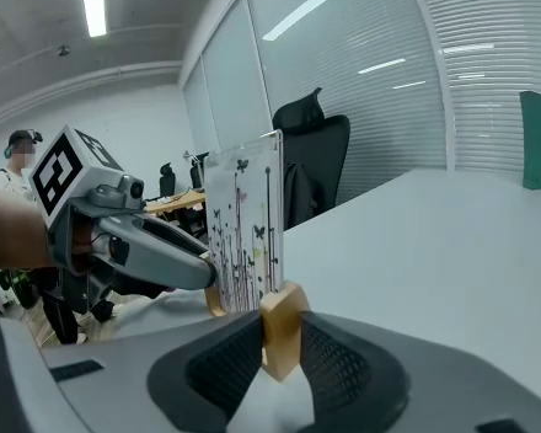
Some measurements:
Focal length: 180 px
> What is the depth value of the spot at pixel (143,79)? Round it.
Roughly 2.6 m
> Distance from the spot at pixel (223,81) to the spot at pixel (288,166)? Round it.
Roughly 1.7 m
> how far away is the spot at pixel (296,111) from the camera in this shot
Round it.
Roughly 0.9 m
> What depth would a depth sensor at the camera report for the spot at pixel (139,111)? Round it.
Roughly 2.7 m
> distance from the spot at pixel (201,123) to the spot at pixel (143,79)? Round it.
Roughly 1.6 m
